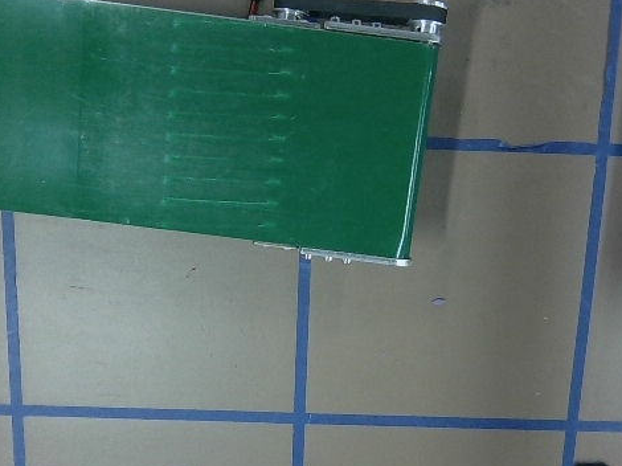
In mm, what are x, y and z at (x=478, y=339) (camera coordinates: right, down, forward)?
(144, 92, 517)

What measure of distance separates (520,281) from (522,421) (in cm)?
12.7

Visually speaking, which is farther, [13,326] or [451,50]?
[13,326]

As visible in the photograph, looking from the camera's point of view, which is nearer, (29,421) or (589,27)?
(589,27)

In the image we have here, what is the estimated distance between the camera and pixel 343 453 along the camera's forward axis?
0.537m

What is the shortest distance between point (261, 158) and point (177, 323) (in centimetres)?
17.9

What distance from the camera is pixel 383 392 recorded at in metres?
0.527

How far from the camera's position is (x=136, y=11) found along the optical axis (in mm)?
421

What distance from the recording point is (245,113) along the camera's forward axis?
1.397 feet

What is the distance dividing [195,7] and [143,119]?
115mm

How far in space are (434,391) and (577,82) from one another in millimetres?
282

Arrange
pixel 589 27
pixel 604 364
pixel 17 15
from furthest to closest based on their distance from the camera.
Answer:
pixel 604 364, pixel 589 27, pixel 17 15

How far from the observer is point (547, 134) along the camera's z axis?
490 mm

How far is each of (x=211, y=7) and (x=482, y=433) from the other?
0.423 metres

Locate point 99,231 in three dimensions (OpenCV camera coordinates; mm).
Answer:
(-174, -1, 515)

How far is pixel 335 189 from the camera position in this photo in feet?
1.409

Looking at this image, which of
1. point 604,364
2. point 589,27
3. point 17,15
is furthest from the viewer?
point 604,364

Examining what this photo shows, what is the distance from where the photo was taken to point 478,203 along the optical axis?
500 mm

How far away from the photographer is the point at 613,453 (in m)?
0.528

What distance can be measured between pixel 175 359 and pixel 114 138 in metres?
0.200

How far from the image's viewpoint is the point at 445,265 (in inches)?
20.04

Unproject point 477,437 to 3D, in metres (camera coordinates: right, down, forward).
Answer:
(0.147, 0.181, 0.530)
